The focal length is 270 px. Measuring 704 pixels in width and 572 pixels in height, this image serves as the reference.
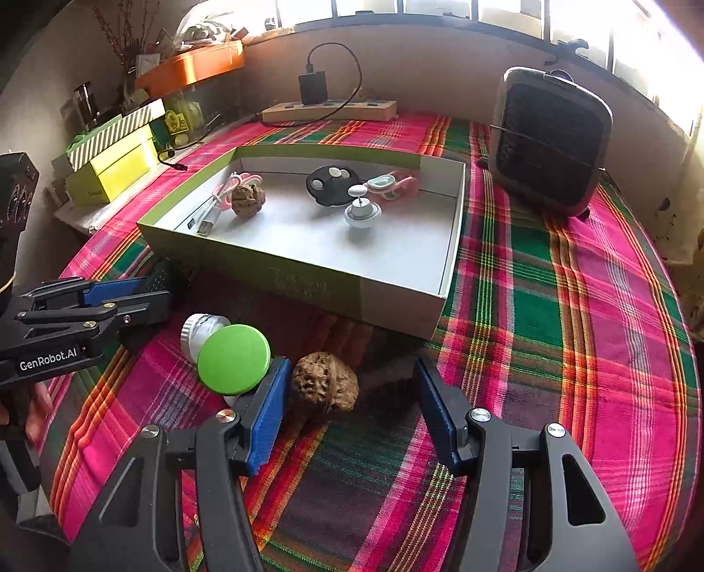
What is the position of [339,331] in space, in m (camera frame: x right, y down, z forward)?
(-0.005, 0.019, 0.144)

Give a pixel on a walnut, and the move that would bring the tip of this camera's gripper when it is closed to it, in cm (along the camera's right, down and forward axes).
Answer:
(322, 387), offset (-1.2, 0.1, -2.4)

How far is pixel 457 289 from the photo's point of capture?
15.6 cm

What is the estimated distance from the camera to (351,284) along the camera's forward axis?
0.408 ft

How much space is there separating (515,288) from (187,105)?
2.169 feet

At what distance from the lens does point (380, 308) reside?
130 mm

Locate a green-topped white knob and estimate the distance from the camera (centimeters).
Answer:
[232, 357], 10.3 centimeters

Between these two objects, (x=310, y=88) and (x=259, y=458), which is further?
(x=310, y=88)

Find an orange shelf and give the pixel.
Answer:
[188, 65]

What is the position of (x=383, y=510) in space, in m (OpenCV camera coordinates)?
(0.014, 0.090, 0.086)

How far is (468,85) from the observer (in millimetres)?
357

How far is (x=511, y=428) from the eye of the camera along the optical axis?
0.227 ft

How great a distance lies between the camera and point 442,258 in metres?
0.170

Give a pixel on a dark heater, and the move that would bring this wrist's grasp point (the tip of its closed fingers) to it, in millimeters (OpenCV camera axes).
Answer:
(550, 141), offset (175, -172, 29)

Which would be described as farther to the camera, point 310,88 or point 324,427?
point 310,88

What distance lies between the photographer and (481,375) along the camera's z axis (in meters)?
0.121

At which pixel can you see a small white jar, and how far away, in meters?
[199, 332], 0.117 meters

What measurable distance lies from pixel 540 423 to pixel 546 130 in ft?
0.751

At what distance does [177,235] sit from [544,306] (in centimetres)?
24.8

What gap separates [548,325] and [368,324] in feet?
0.370

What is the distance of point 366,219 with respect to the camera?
0.591 ft

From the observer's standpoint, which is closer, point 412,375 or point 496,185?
point 412,375
